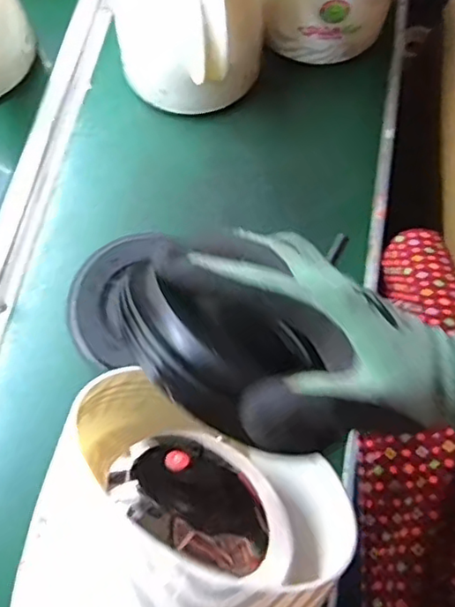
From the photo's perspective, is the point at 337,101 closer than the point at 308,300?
No

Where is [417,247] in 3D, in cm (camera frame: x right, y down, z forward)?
(17.9, -5.4, 57.9)

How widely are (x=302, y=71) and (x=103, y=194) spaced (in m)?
0.273

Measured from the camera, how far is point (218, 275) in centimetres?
31.0

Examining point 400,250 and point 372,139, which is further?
point 372,139

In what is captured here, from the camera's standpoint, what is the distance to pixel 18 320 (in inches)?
23.13

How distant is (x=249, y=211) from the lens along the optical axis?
638mm

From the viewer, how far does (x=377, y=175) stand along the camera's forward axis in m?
0.658

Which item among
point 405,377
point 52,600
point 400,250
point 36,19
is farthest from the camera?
point 36,19

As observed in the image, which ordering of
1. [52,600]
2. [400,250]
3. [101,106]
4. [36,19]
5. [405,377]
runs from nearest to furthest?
[405,377] < [52,600] < [400,250] < [101,106] < [36,19]

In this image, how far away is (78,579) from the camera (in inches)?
13.75

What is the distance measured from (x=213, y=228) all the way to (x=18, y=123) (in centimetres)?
27.6

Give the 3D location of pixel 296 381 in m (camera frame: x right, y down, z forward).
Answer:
(0.031, 0.035, 0.285)

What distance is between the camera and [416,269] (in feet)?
1.831

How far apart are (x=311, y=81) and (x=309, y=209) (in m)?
0.156

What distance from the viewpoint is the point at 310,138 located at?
67.2 cm

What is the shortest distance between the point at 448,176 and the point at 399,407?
54.3 cm

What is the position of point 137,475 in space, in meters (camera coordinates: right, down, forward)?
(-0.048, 0.091, 0.338)

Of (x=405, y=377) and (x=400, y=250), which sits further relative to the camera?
(x=400, y=250)

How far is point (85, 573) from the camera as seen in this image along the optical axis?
1.152ft

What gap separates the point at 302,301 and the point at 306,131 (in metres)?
0.410

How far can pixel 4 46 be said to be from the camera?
61.8cm

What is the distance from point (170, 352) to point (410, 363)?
0.118 m
